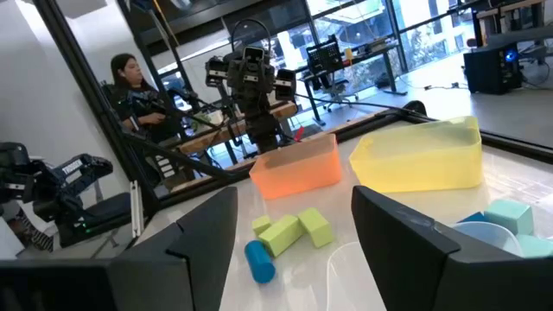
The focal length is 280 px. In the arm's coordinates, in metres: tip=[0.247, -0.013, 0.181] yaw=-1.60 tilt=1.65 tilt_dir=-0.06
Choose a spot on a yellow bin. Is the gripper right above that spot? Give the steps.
Yellow bin: at (423, 156)
Where the gripper would land: below the image
Gap right in the image ~ 0.172 m
Gap up in the image ~ 0.288 m
Image right, in the arm's axes = (cos(yaw), sin(yaw)) = (cos(-1.60), sin(-1.60)) = (-0.029, -1.000)
Image up, in the arm's axes = (-sin(yaw), cos(yaw)) = (1.000, -0.029)
Move = gap right * image right + gap up * image up = 0.172 * (-0.029, -1.000) + 0.288 * (1.000, -0.029) = (0.283, -0.180) m
Goal = tip + move = (0.247, -0.013) + (0.283, -0.180) = (0.530, -0.193) m
Length of the move = sqrt(0.283**2 + (-0.180)**2) = 0.335 m
Lined up (within 0.02 m)? 0.335 >= 0.02, so no
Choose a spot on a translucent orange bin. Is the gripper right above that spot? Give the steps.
Translucent orange bin: at (296, 168)
Where the gripper would land: below the image
Gap right in the image ~ -0.012 m
Gap up in the image ~ 0.422 m
Image right, in the arm's axes = (cos(yaw), sin(yaw)) = (cos(-1.60), sin(-1.60)) = (-0.029, -1.000)
Image up, in the arm's axes = (-sin(yaw), cos(yaw)) = (1.000, -0.029)
Move = gap right * image right + gap up * image up = -0.012 * (-0.029, -1.000) + 0.422 * (1.000, -0.029) = (0.422, 0.000) m
Goal = tip + move = (0.247, -0.013) + (0.422, 0.000) = (0.669, -0.013) m
Length of the move = sqrt(0.422**2 + 0.000**2) = 0.422 m
Lined up (within 0.02 m)? 0.422 >= 0.02, so no
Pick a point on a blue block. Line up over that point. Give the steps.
Blue block: at (257, 257)
Where the gripper would land: below the image
Gap right in the image ~ -0.093 m
Gap up in the image ~ 0.223 m
Image right, in the arm's axes = (cos(yaw), sin(yaw)) = (cos(-1.60), sin(-1.60)) = (-0.029, -1.000)
Image up, in the arm's axes = (-sin(yaw), cos(yaw)) = (1.000, -0.029)
Move = gap right * image right + gap up * image up = -0.093 * (-0.029, -1.000) + 0.223 * (1.000, -0.029) = (0.226, 0.087) m
Goal = tip + move = (0.247, -0.013) + (0.226, 0.087) = (0.473, 0.074) m
Length of the move = sqrt(0.226**2 + 0.087**2) = 0.242 m
Lined up already (within 0.02 m)? 0.242 >= 0.02, so no
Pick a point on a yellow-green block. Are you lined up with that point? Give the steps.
Yellow-green block: at (315, 225)
Where the gripper would land: below the image
Gap right in the image ~ -0.007 m
Gap up in the image ~ 0.257 m
Image right, in the arm's axes = (cos(yaw), sin(yaw)) = (cos(-1.60), sin(-1.60)) = (-0.029, -1.000)
Image up, in the arm's axes = (-sin(yaw), cos(yaw)) = (1.000, -0.029)
Move = gap right * image right + gap up * image up = -0.007 * (-0.029, -1.000) + 0.257 * (1.000, -0.029) = (0.257, 0.000) m
Goal = tip + move = (0.247, -0.013) + (0.257, 0.000) = (0.504, -0.013) m
Length of the move = sqrt(0.257**2 + 0.000**2) = 0.257 m
Lined up (within 0.02 m)? 0.257 >= 0.02, so no
